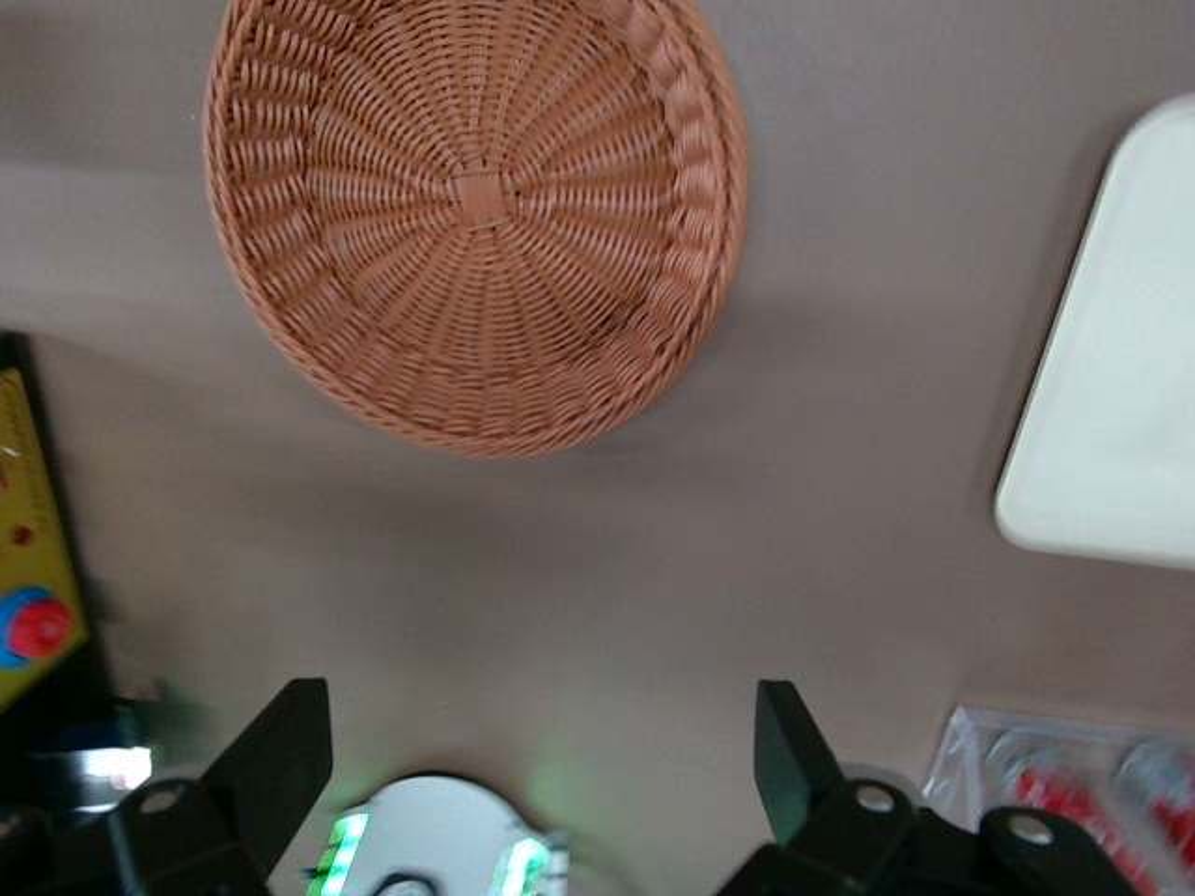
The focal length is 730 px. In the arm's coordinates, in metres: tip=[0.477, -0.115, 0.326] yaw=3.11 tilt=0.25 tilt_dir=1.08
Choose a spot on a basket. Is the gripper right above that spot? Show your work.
Basket: pixel (617, 336)
Where the gripper would land: (632, 364)
Gap right in the picture ~ -0.011 m
Gap up in the picture ~ 0.011 m
Picture right, in the arm's axes = (cos(yaw), sin(yaw)) = (cos(3.11), sin(3.11)) = (-1.000, 0.032)
Picture up, in the arm's axes = (-sin(yaw), cos(yaw)) = (-0.032, -1.000)
Move = gap right * picture right + gap up * picture up = -0.011 * (-1.000, 0.032) + 0.011 * (-0.032, -1.000) = (0.011, -0.011) m
Goal = tip + move = (0.477, -0.115) + (0.011, -0.011) = (0.488, -0.126) m
Length of the move = sqrt(0.011**2 + (-0.011)**2) = 0.016 m
Lined up (within 0.02 m)? 0.016 < 0.02, so yes
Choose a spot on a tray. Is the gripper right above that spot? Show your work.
Tray: pixel (1121, 411)
Where the gripper would land: (632, 364)
Gap right in the picture ~ 0.302 m
Gap up in the picture ~ -0.035 m
Picture right, in the arm's axes = (cos(yaw), sin(yaw)) = (cos(3.11), sin(3.11)) = (-1.000, 0.032)
Picture up, in the arm's axes = (-sin(yaw), cos(yaw)) = (-0.032, -1.000)
Move = gap right * picture right + gap up * picture up = 0.302 * (-1.000, 0.032) + (-0.035) * (-0.032, -1.000) = (-0.301, 0.045) m
Goal = tip + move = (0.477, -0.115) + (-0.301, 0.045) = (0.176, -0.070) m
Length of the move = sqrt((-0.301)**2 + 0.045**2) = 0.304 m
Lined up (within 0.02 m)? 0.304 >= 0.02, so no
